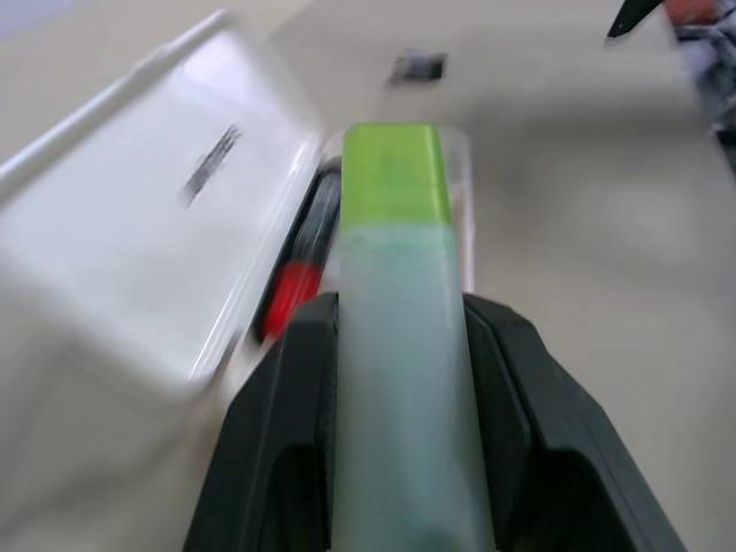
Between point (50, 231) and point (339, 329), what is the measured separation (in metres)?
0.105

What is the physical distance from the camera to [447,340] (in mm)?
80

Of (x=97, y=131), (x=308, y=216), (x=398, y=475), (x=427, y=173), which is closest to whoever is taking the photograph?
(x=398, y=475)

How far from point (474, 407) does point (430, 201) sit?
43 mm

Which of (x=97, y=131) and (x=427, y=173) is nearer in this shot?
(x=427, y=173)

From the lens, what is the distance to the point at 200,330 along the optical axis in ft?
0.560

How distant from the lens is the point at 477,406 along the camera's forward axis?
75 mm

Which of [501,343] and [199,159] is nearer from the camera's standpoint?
[501,343]

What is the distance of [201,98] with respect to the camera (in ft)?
0.672

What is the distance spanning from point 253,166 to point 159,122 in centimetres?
5.2

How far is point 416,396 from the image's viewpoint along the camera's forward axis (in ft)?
0.244

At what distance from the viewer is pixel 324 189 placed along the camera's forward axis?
234 millimetres

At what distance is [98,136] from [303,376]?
0.138m

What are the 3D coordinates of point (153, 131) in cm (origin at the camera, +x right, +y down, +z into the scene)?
(-8.3, -5.7, 17.7)

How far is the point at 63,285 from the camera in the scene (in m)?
0.134

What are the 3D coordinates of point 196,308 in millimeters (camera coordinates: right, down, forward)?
(-65, 12, 172)

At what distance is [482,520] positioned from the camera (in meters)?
0.068

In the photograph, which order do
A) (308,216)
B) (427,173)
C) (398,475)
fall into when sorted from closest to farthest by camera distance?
(398,475)
(427,173)
(308,216)

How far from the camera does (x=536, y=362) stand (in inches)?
2.63

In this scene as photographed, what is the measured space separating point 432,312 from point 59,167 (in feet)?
0.430

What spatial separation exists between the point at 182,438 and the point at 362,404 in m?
0.122

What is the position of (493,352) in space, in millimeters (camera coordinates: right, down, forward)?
(20, 12, 70)

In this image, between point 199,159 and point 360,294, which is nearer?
point 360,294
